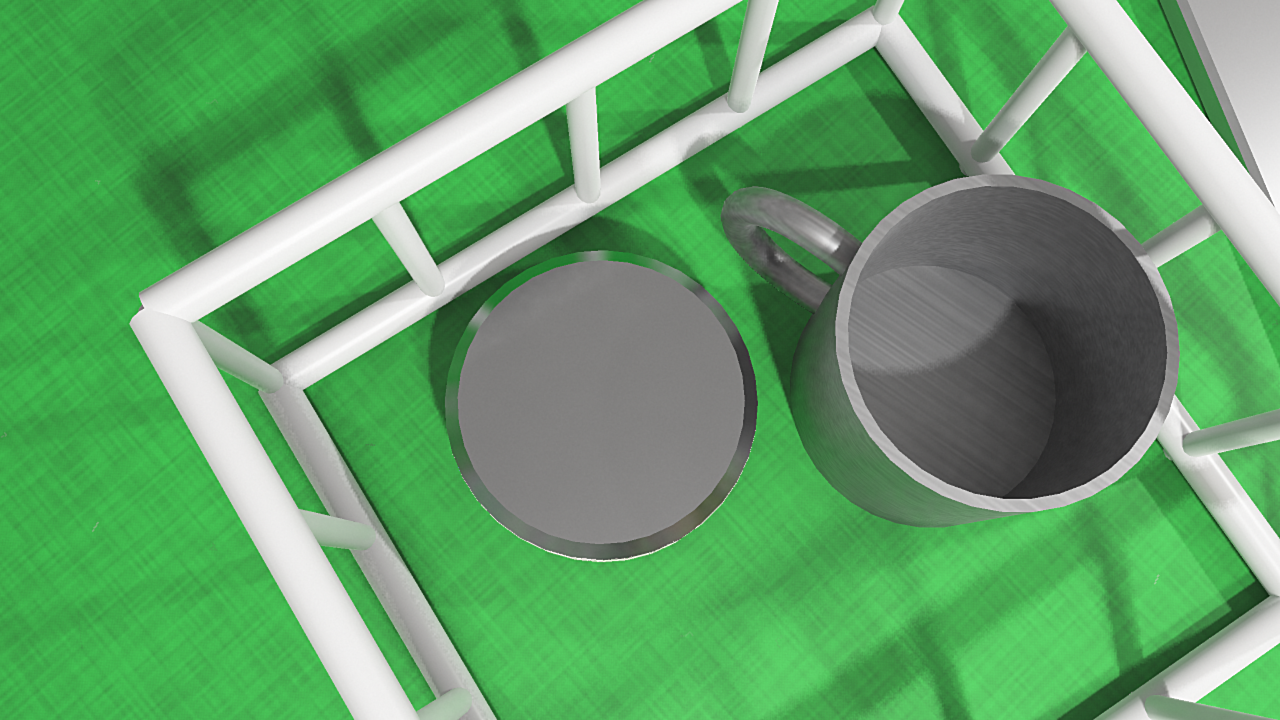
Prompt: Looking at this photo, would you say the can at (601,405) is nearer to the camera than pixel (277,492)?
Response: Nope.

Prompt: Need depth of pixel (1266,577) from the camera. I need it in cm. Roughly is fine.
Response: 33 centimetres.

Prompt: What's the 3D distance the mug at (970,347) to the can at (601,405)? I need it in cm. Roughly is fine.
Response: 12 centimetres.

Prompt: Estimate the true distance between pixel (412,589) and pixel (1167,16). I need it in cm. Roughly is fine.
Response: 29 centimetres.

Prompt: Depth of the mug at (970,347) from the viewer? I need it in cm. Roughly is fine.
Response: 35 centimetres.

